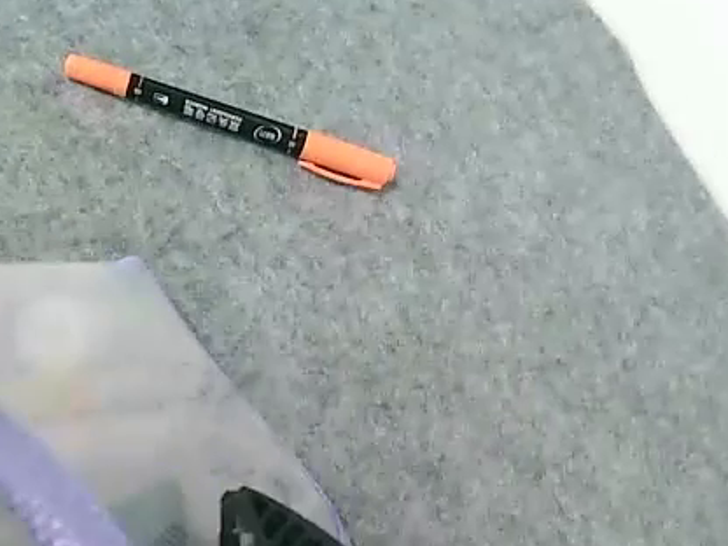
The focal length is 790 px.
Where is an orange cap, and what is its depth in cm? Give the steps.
Pixel: (329, 156)
Endpoints: (302, 147), (391, 179)
Size in the image = √((391 − 302)² + (179 − 147)²) = 95 px
Physical size ≈ 4.0 cm
Distance = focal length × physical size ÷ size in the image = 790 × 4.0 ÷ 95 = 33.3 cm
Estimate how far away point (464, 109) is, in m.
0.368
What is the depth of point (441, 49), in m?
0.377
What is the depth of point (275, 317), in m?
0.307
